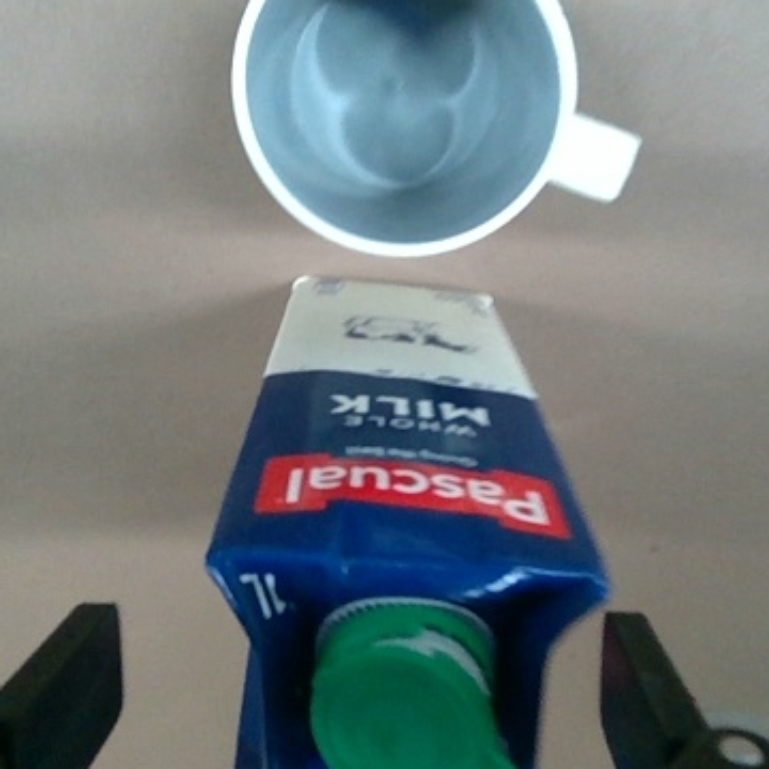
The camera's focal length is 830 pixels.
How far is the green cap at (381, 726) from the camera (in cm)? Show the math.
Physical size: about 2.8 cm
Opposite edges: (314, 741), (490, 704)
Size in pixels = sqrt((490 - 314)^2 + (741 - 704)^2) = 180 px
Distance from the camera = focal length * physical size / size in pixels = 830 * 2.8 / 180 = 12.9 cm
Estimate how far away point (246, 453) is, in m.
0.18
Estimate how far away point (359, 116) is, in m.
0.29
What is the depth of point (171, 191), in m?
0.30
